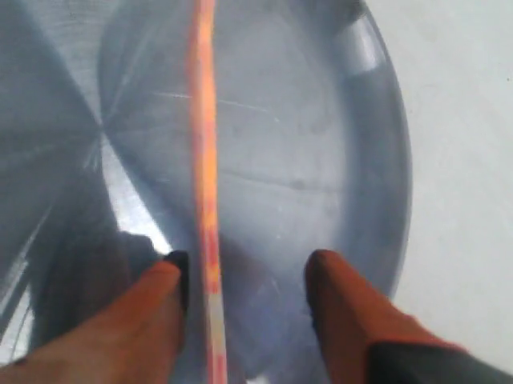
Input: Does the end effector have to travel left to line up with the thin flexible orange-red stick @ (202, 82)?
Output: yes
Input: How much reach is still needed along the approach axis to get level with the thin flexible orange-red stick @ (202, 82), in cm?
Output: 6.4
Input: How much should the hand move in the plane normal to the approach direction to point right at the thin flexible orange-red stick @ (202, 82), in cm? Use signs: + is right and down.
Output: [-2.0, -5.1]
